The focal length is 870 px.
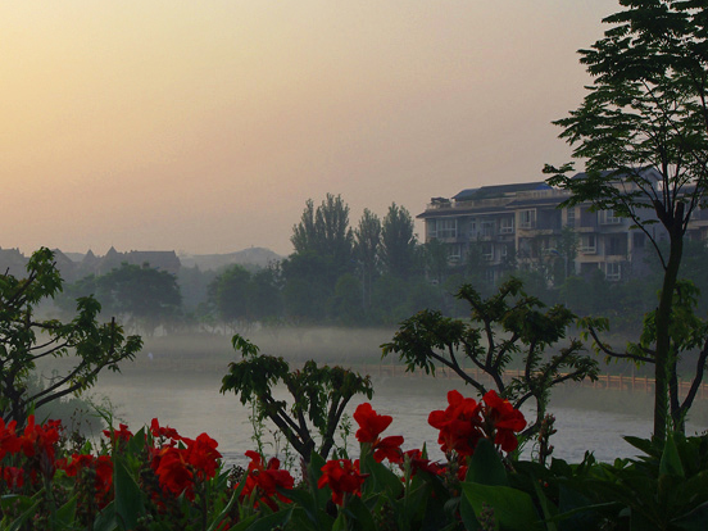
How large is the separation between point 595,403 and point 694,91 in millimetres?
36192

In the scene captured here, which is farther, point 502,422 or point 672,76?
point 672,76

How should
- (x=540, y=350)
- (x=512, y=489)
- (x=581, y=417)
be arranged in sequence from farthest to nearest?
(x=581, y=417), (x=540, y=350), (x=512, y=489)

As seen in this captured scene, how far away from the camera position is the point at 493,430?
2.52 m

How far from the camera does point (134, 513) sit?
7.48ft

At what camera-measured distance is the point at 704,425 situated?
40050 mm

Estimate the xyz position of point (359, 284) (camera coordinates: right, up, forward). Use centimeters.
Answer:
(44, -161, 7455)

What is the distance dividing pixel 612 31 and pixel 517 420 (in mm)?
14787

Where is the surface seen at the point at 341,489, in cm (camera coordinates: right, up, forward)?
(-3, -60, 233)

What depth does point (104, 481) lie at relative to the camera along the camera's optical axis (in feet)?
8.37

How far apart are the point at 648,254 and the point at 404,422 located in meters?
31.4

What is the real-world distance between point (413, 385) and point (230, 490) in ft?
192

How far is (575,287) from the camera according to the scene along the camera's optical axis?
6183 centimetres

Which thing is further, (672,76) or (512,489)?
(672,76)

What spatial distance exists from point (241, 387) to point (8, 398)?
11.4 ft

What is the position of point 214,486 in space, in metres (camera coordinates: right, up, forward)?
(-0.58, -0.92, 3.55)

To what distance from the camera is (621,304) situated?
60.6m

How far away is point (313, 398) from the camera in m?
11.8

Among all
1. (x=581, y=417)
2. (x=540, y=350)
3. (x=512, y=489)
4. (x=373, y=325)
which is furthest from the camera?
(x=373, y=325)

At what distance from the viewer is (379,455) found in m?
2.68

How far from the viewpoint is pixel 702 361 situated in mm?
15458

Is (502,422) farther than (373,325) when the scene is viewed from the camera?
No

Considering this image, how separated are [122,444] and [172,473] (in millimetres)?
1928
